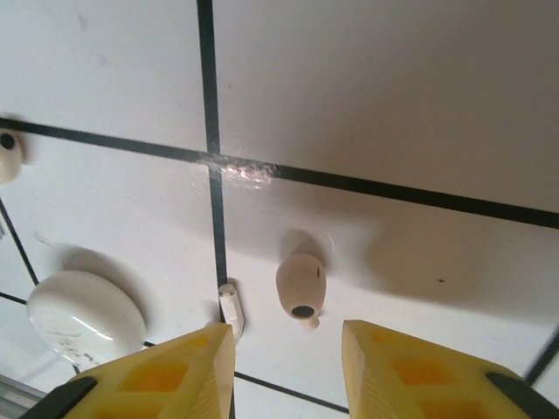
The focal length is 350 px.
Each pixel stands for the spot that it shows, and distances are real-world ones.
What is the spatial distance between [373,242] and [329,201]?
17 millimetres

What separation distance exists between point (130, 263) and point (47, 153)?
48mm

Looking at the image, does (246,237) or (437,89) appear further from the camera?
(246,237)

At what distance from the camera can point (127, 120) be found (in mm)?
99

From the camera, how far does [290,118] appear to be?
8.4 cm

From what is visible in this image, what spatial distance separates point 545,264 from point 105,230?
0.448 feet

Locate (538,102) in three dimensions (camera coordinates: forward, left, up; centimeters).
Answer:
(6.7, -5.1, 2.2)

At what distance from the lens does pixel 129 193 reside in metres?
0.114

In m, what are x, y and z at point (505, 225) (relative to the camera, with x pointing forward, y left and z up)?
(0.081, -0.053, -0.003)

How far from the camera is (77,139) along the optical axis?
0.109 metres

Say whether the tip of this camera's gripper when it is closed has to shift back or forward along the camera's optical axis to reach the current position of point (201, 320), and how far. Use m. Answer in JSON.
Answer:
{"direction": "forward", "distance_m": 0.045}

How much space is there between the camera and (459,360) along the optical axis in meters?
0.067

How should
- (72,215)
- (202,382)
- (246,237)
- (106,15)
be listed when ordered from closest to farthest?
1. (202,382)
2. (106,15)
3. (246,237)
4. (72,215)

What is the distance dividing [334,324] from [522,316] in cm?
5.3

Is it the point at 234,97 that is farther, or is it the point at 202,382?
the point at 234,97

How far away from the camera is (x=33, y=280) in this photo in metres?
0.164

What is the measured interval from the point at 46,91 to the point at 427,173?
0.363 feet

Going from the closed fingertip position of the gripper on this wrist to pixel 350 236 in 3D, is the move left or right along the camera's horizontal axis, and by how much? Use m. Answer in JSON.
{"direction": "right", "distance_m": 0.018}

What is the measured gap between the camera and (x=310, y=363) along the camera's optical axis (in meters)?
0.130

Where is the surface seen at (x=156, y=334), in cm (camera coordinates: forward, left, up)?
(15.4, 5.5, -5.4)

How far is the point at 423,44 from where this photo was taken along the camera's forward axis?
6.8 cm

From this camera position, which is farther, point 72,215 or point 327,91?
point 72,215

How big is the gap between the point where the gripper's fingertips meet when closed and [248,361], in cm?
5.8

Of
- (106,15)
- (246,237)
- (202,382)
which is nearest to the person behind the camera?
(202,382)

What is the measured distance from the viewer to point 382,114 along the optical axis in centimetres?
7.7

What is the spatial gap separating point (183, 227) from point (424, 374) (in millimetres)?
81

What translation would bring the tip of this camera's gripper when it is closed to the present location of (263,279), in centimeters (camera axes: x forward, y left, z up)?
(2.2, 0.7, 1.2)
